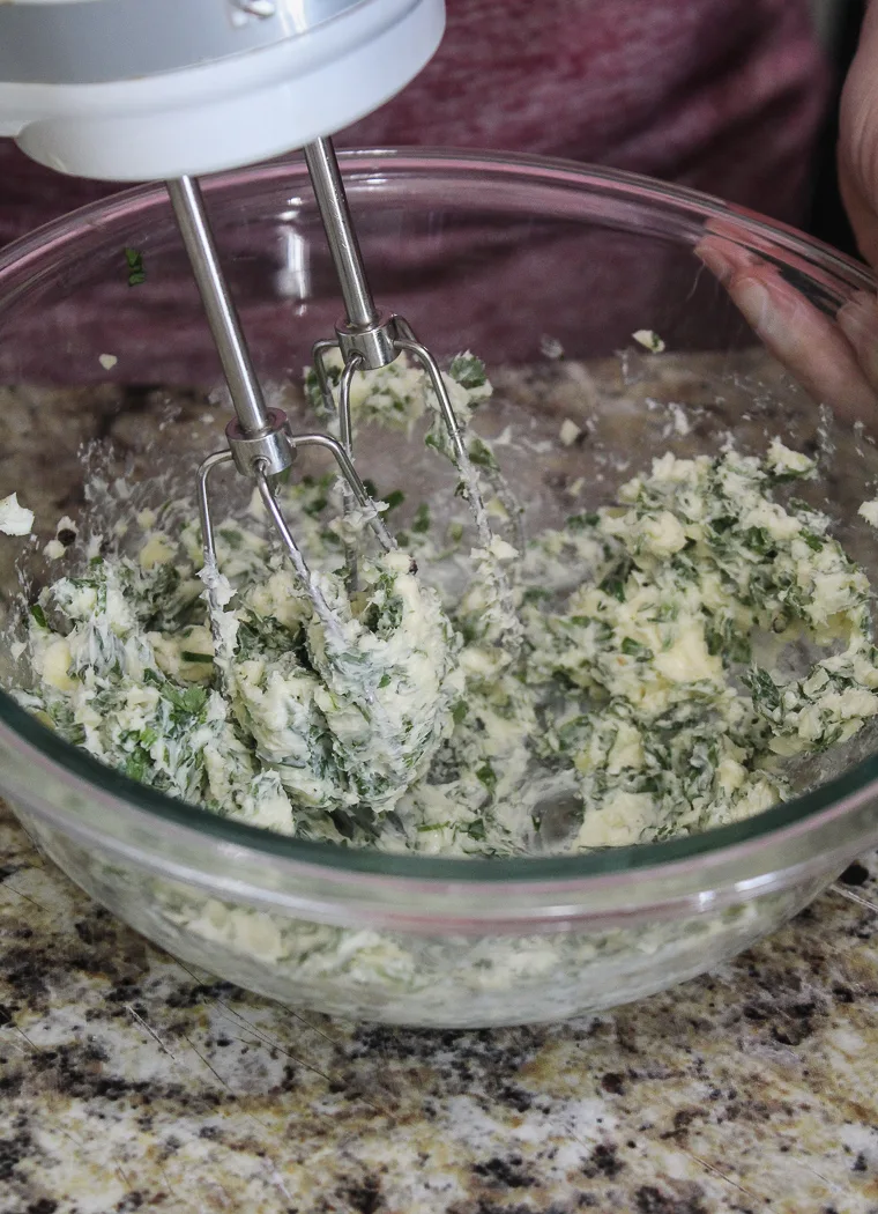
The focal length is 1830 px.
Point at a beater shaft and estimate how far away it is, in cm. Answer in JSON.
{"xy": [218, 306], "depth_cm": 46.7}
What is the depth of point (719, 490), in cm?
63.3
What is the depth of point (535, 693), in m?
0.649
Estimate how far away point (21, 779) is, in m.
0.470
